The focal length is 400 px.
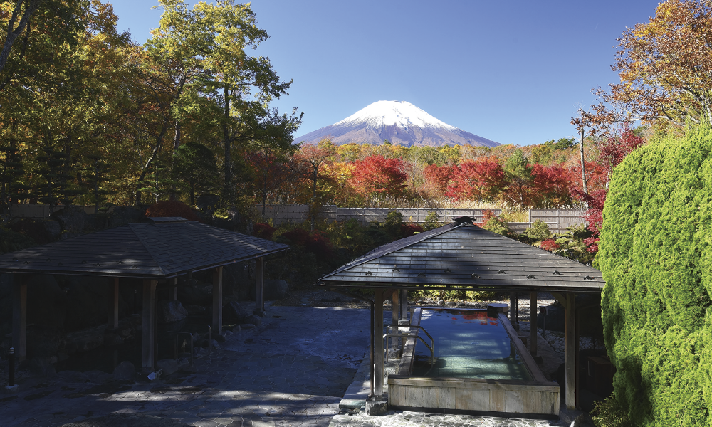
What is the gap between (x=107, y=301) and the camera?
1205 centimetres

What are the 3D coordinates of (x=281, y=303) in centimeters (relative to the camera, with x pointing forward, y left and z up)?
(1558, 292, -354)

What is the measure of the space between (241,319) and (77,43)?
11.8 metres

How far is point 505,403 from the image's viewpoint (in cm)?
618

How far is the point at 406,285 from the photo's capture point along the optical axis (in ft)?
20.5

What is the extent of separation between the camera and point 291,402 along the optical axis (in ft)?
23.1

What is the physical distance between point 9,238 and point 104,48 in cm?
1446

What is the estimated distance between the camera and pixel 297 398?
284 inches

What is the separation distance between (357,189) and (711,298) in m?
24.7

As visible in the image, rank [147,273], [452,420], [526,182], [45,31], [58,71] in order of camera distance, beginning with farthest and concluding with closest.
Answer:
[526,182] > [45,31] > [58,71] > [147,273] > [452,420]

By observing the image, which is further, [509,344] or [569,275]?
[509,344]

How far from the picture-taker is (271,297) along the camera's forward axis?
1633 cm

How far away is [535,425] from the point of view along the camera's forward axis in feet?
19.3

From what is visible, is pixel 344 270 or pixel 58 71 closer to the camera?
pixel 344 270

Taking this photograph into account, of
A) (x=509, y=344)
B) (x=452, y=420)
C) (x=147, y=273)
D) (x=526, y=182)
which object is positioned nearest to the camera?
(x=452, y=420)

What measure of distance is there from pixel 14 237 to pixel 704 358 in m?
17.8

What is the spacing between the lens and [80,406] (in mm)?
6656

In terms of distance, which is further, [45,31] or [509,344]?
[45,31]

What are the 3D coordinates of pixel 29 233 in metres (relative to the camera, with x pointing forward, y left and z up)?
(14.49, 11.92, -0.74)

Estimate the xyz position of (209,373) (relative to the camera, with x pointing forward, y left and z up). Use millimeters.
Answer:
(8414, 3103, -3405)

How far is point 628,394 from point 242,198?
22320mm

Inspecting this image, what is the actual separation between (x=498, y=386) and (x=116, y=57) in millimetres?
24945

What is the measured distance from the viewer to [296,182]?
1110 inches
